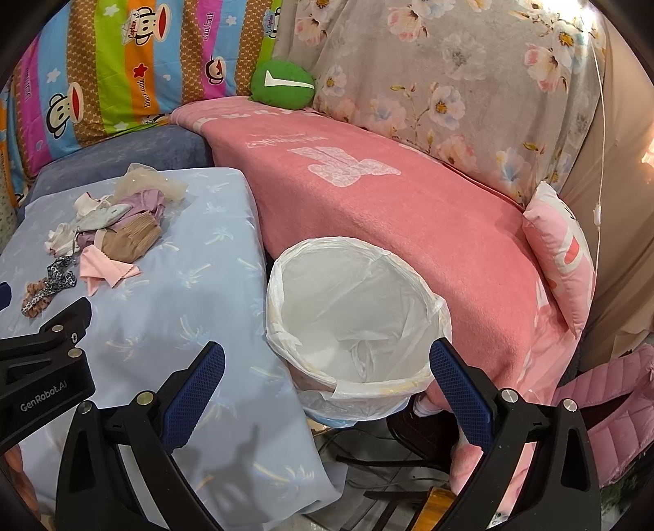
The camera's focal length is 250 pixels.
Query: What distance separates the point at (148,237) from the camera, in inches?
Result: 11.8 in
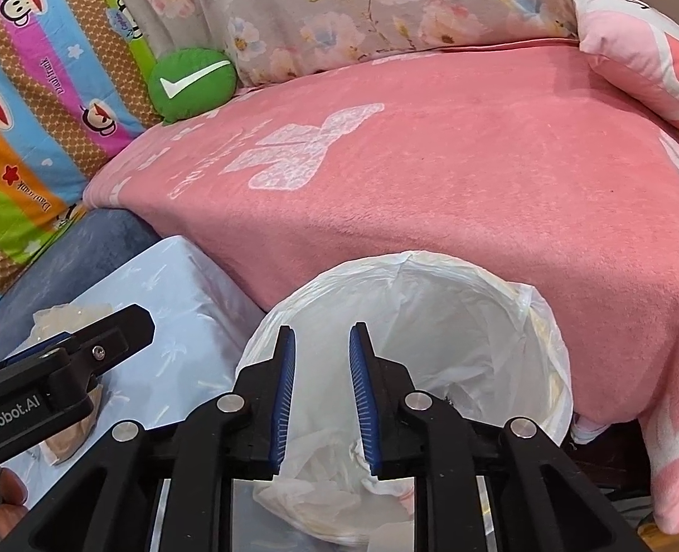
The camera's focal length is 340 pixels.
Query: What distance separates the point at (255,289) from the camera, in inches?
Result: 22.2 in
